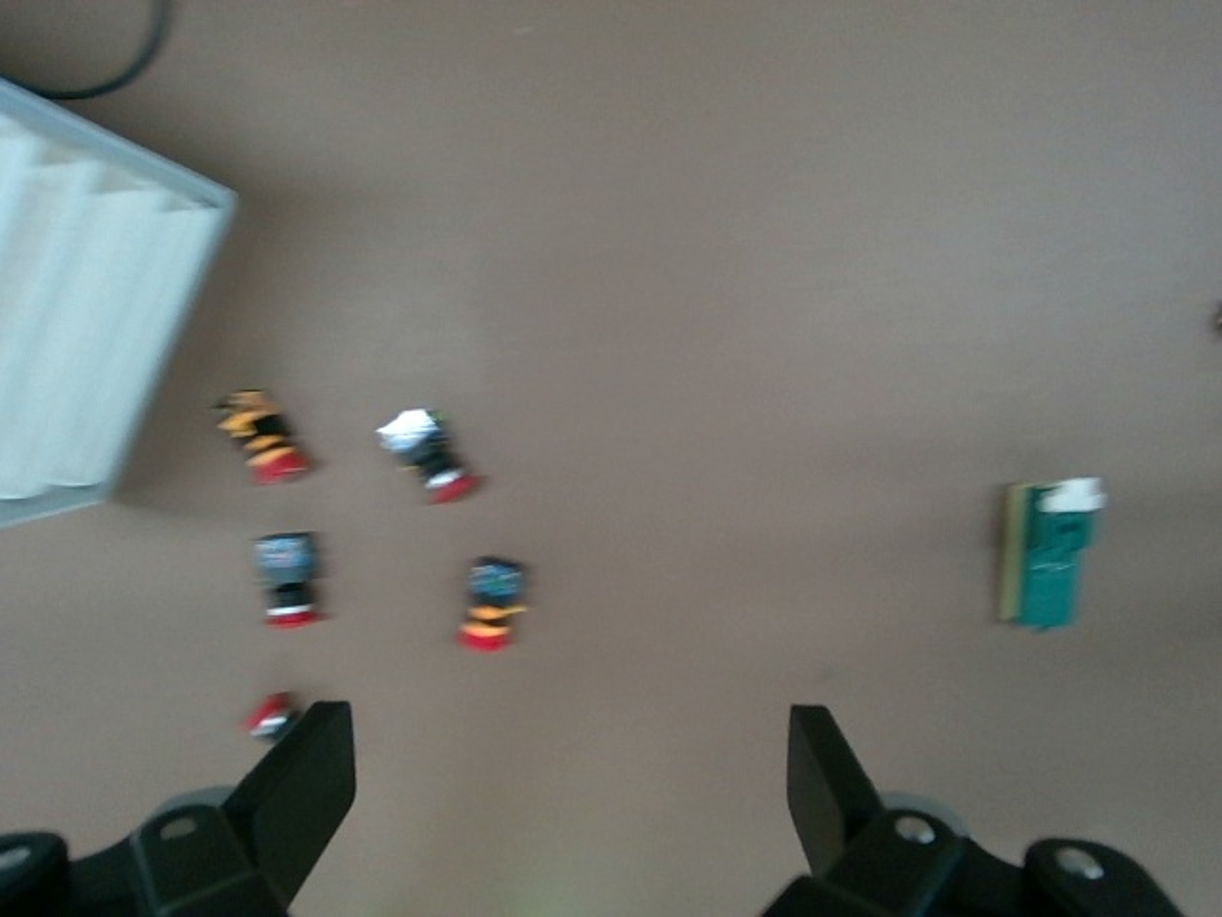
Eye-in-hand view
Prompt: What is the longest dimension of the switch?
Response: Approximately 13.0 centimetres.

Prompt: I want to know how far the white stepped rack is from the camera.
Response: It's roughly 51.4 centimetres from the lens.

